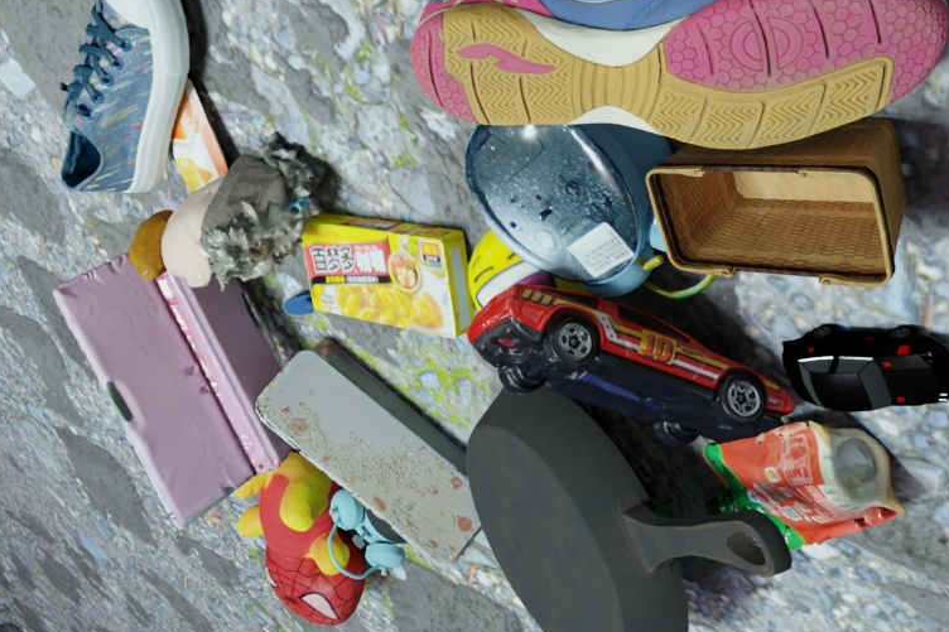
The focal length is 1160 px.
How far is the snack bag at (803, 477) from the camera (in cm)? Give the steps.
Endpoints: (721, 504), (889, 462)
Real size ≈ 10.8 cm
Apparent size = √((889 - 721)² + (504 - 462)²) = 173 px
Depth = focal length · real size / apparent size = 1160 · 10.8 / 173 = 72.4 cm
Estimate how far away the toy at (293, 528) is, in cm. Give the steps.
Endpoints: (264, 473), (349, 617)
Real size ≈ 17.7 cm
Apparent size = √((349 - 264)² + (617 - 473)²) = 167 px
Depth = focal length · real size / apparent size = 1160 · 17.7 / 167 = 122.9 cm
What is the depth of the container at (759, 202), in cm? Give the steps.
Endpoints: (660, 228), (905, 192)
Real size ≈ 12.1 cm
Apparent size = √((905 - 660)² + (228 - 192)²) = 248 px
Depth = focal length · real size / apparent size = 1160 · 12.1 / 248 = 56.6 cm
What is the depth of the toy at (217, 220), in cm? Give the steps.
Endpoints: (147, 280), (323, 162)
Real size ≈ 16.2 cm
Apparent size = √((323 - 147)² + (280 - 162)²) = 212 px
Depth = focal length · real size / apparent size = 1160 · 16.2 / 212 = 88.6 cm
